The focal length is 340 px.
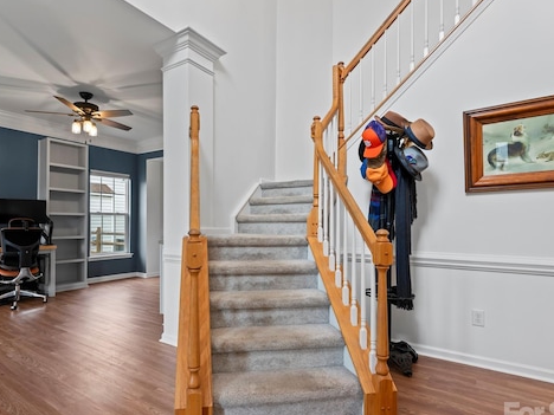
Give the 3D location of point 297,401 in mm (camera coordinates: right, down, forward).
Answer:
(102, 1018, 1738)

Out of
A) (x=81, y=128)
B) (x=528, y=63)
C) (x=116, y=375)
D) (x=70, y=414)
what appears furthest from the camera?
(x=81, y=128)

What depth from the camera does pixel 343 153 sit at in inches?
113

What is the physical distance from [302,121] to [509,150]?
7.71ft

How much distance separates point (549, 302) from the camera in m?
2.47

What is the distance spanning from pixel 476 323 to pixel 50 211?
580cm

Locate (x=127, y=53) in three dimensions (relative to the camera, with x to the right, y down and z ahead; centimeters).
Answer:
(-148, -150, 322)

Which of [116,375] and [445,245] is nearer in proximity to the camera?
[116,375]

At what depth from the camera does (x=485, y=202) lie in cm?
271

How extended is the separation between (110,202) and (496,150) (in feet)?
19.9

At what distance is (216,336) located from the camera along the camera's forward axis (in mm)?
1980

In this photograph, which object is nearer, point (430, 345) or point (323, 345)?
point (323, 345)

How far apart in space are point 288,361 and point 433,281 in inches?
59.5

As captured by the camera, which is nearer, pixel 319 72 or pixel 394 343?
pixel 394 343

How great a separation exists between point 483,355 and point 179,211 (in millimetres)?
2678

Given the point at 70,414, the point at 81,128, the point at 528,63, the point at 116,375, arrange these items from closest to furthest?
the point at 70,414
the point at 116,375
the point at 528,63
the point at 81,128

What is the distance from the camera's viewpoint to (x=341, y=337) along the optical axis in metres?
2.09

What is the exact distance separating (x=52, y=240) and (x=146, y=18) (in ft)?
13.6

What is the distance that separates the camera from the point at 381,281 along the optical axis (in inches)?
72.7

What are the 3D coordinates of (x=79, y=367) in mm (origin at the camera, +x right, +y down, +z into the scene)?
(-1463, 1184, 2320)

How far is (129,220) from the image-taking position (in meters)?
6.47

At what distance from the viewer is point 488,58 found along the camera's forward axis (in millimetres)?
2743

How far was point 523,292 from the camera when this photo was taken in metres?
2.56
